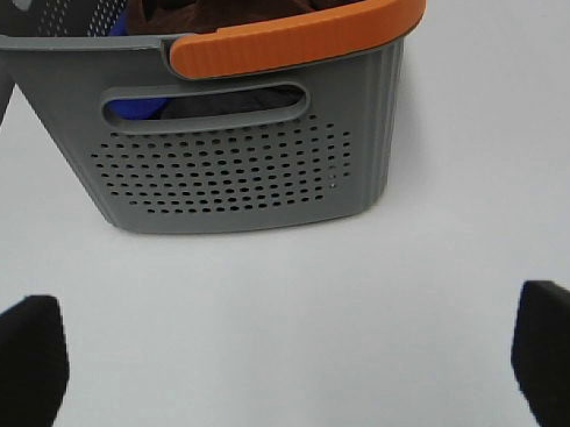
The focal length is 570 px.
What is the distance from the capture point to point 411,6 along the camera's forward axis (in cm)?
29.7

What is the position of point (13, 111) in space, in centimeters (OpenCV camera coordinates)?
(-26.9, -10.2, 56.8)

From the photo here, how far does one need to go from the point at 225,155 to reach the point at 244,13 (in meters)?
0.190

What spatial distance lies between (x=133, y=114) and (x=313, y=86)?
0.586 feet

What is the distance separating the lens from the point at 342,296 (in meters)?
0.407

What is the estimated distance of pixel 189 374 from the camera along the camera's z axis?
384mm

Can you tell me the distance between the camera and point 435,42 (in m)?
0.572

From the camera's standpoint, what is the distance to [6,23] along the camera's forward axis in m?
0.352

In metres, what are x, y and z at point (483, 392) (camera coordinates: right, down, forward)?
(0.120, 0.108, 0.358)

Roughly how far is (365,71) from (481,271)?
0.174 meters

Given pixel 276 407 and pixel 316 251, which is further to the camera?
pixel 316 251

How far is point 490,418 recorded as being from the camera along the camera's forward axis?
349mm

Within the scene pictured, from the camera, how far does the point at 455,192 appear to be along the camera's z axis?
1.488 ft

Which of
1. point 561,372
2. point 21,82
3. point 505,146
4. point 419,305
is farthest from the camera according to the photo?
point 505,146

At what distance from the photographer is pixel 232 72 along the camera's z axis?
29.9 cm

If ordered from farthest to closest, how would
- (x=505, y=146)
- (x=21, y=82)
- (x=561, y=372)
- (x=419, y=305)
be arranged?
(x=505, y=146) > (x=419, y=305) > (x=21, y=82) > (x=561, y=372)

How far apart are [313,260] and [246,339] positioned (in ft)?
0.251

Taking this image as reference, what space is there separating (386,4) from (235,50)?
8.0cm

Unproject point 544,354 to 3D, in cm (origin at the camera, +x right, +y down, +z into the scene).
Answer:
(4.9, 2.6, 11.1)

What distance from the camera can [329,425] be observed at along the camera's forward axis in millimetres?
355

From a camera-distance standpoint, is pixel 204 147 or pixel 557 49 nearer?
pixel 204 147

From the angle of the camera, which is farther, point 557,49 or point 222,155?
point 557,49

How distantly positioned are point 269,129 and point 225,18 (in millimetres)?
201
